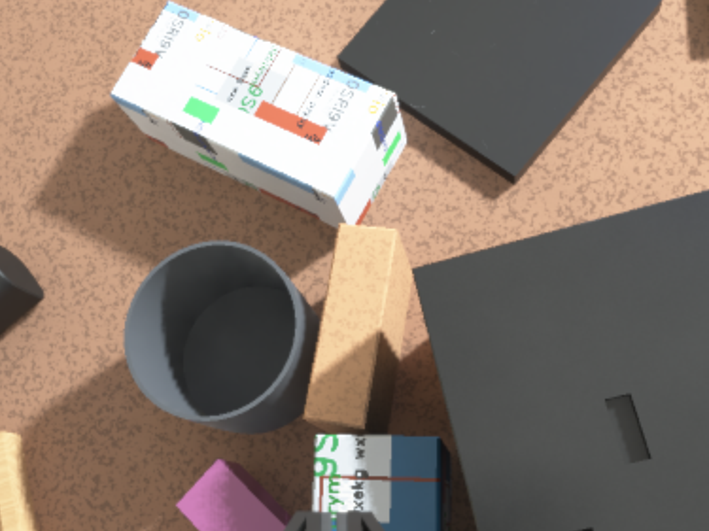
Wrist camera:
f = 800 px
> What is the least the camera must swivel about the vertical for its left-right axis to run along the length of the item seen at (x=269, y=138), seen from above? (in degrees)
29
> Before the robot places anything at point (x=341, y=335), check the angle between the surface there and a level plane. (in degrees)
0
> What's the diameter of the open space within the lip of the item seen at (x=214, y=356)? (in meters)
0.055
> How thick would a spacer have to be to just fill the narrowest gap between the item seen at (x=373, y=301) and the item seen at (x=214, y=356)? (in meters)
0.006
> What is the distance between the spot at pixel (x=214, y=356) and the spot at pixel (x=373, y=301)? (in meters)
0.082
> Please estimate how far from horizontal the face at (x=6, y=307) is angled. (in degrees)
89
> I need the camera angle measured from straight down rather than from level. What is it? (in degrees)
20
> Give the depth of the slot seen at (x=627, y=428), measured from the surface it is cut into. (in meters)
0.003
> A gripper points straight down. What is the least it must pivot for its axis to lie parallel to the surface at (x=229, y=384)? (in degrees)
90
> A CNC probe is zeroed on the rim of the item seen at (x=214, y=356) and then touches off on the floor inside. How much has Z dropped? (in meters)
0.046
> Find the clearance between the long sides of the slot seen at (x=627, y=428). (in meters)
0.006
